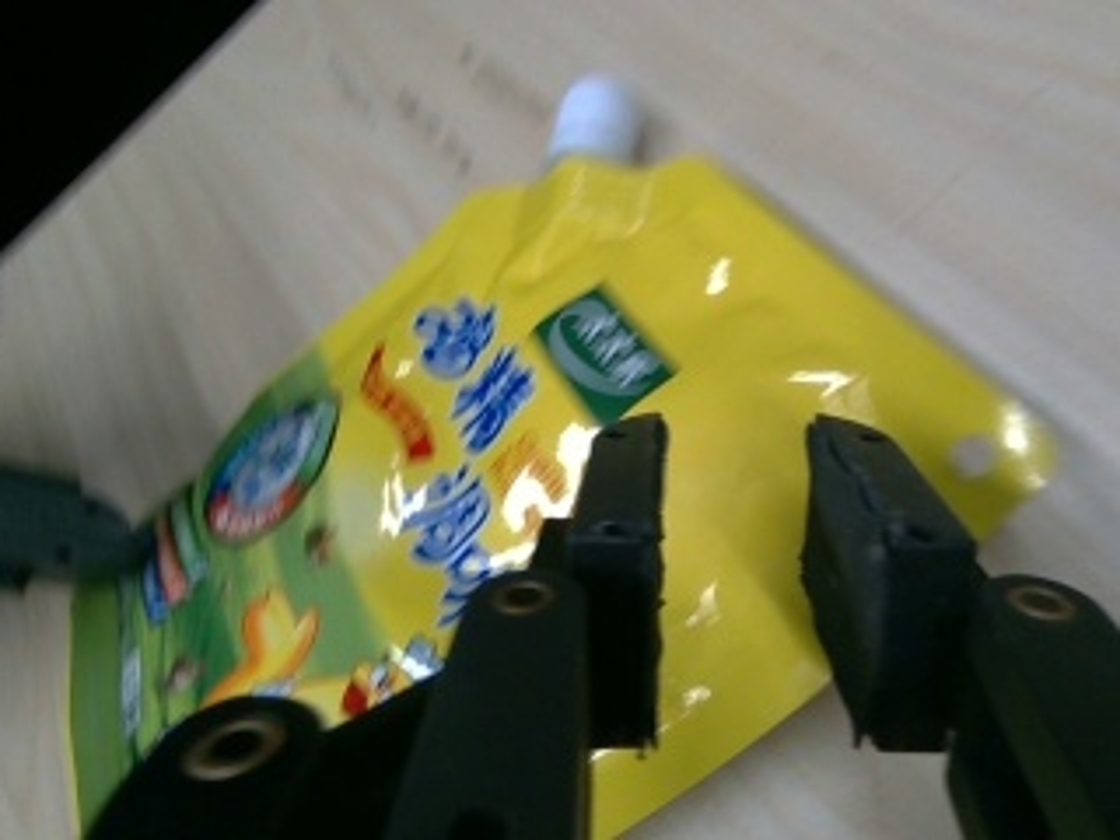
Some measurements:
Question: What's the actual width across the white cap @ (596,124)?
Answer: 2.0 centimetres

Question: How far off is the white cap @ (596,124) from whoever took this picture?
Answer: 18.8 centimetres

